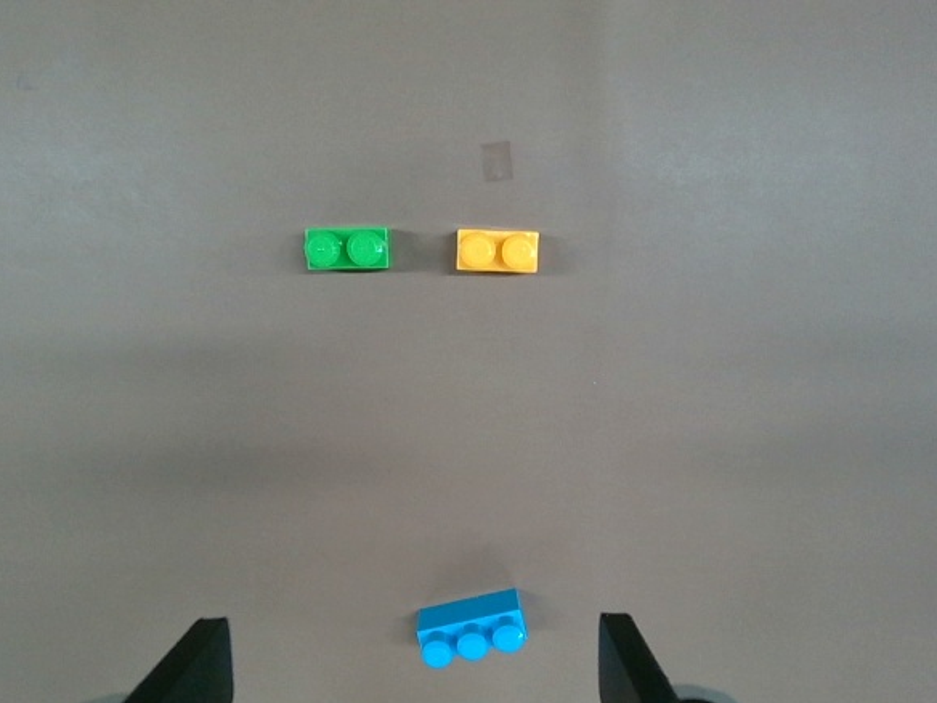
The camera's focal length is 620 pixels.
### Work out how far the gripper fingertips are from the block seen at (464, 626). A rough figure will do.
~41 cm

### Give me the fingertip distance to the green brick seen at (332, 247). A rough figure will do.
~35 cm

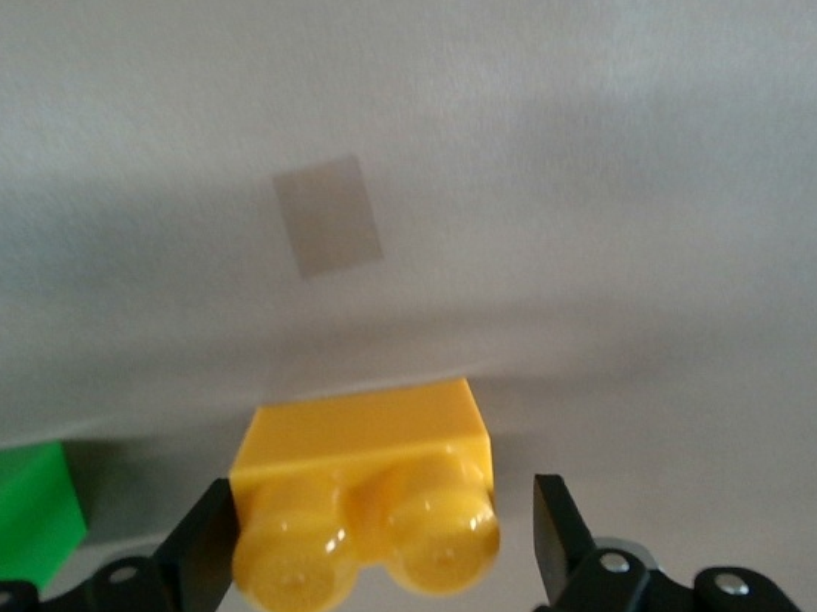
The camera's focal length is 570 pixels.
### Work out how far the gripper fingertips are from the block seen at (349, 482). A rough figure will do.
~3 cm

